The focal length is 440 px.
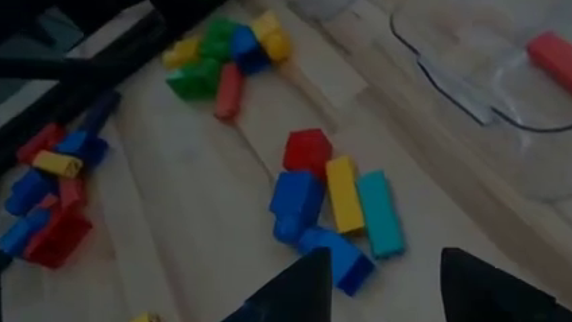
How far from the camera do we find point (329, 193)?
39.3cm

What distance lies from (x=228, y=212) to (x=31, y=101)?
47.9 centimetres

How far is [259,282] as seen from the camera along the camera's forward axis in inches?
14.97

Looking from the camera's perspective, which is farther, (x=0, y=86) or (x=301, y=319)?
(x=0, y=86)

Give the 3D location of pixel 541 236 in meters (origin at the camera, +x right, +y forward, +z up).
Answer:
(0.181, 0.286, -0.053)

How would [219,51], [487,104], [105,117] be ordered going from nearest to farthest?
[487,104] → [219,51] → [105,117]

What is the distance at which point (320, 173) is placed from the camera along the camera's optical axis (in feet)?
1.28

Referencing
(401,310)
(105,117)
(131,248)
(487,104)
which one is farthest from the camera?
(105,117)

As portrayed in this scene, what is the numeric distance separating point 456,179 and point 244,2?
423 millimetres

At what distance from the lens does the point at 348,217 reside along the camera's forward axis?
1.158 ft

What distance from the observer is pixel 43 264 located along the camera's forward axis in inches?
20.10

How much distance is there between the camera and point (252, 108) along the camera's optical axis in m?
0.51

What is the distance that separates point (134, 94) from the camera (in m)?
0.64

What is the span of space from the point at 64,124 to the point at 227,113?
0.29m

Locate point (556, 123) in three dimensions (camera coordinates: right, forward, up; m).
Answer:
(0.215, 0.325, 0.031)

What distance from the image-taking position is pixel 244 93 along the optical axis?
527 millimetres

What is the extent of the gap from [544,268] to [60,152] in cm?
56.0

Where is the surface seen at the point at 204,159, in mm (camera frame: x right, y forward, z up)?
(-87, 499, 1)

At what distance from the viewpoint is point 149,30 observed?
0.68m

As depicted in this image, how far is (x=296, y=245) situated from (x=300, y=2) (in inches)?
13.63

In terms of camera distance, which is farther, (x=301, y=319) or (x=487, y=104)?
(x=487, y=104)

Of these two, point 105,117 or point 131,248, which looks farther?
point 105,117

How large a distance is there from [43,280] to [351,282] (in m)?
0.37
